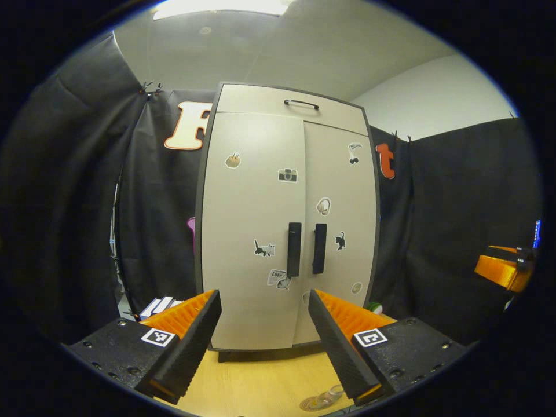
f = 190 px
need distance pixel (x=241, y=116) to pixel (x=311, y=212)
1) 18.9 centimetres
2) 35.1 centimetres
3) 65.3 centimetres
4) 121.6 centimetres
2
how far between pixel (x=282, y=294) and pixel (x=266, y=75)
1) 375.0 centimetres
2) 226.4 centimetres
2
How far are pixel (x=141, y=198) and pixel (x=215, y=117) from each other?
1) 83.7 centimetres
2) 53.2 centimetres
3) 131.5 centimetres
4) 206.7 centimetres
2
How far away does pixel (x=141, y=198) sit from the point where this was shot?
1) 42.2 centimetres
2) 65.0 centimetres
2
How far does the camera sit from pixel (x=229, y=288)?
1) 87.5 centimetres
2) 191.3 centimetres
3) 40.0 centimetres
3
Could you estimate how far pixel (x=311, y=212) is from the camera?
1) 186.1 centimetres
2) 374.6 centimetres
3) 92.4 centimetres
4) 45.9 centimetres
4
